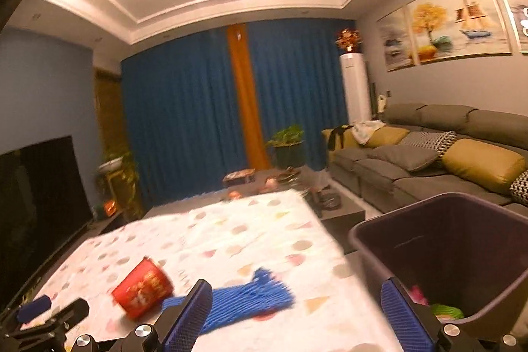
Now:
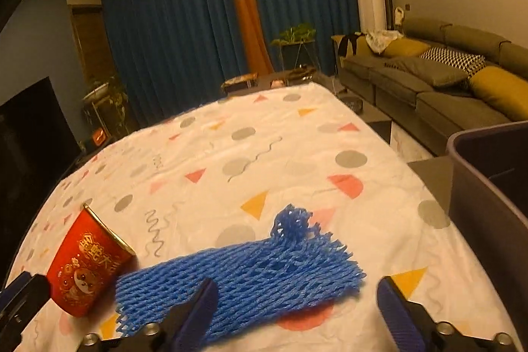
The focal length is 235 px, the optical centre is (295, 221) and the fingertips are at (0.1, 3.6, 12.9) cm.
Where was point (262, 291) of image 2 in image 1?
[243, 304]
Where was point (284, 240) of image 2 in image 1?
[257, 283]
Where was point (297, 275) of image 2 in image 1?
[261, 298]
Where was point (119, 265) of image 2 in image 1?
[165, 292]
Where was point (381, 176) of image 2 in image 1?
[317, 253]
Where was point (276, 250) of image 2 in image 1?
[252, 287]
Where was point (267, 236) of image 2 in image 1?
[249, 282]
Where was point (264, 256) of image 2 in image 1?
[246, 290]
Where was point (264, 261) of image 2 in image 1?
[245, 292]
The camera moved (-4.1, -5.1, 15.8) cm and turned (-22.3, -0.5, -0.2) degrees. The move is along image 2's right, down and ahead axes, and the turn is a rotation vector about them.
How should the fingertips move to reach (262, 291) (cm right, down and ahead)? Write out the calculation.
Match in image 1: (243, 304)
Lens distortion: small
Without the rotation = (243, 304) rotated by (22.3, 0.5, 0.2) degrees = (248, 209)
Disparity in y = 209 - 291 = -82 px
Pixels from centre = 209 - 221 = -12 px
Depth = (focal length * move down - pixels from centre * move ahead) / disparity = (235 * (-5.1) - (-12) * 15.8) / (-82) = (-1198.5 - (-189.6)) / (-82) = -1008.9 / (-82) = 12.3 cm
Right of the camera: about -1.8 cm
Down from the camera: about 3.8 cm
Offset = (right, down, depth) - fingertips = (-1.8, 3.8, 12.3) - (0.1, 3.6, 12.9) = (-1.9, 0.2, -0.6) cm
Would closing now pinch that exact spot? yes
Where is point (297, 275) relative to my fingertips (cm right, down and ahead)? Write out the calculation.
Match in image 1: (261, 298)
Lens distortion: small
Without the rotation = (261, 298) rotated by (22.3, 0.5, 0.2) degrees = (265, 204)
Disparity in y = 204 - 275 = -71 px
Pixels from centre = 204 - 221 = -17 px
Depth = (focal length * move down - pixels from centre * move ahead) / disparity = (235 * (-5.1) - (-17) * 15.8) / (-71) = (-1198.5 - (-268.6)) / (-71) = -929.9 / (-71) = 13.1 cm
Right of the camera = (x - centre x) * depth / focal length = (297 - 295) * 13.1 / 235 = 0.1 cm
Down from the camera = (y - centre y) * depth / focal length = (275 - 221) * 13.1 / 235 = 3.0 cm
Offset = (right, down, depth) - fingertips = (0.1, 3.0, 13.1) - (0.1, 3.6, 12.9) = (0.0, -0.6, 0.2) cm
Would closing now pinch that exact spot? yes
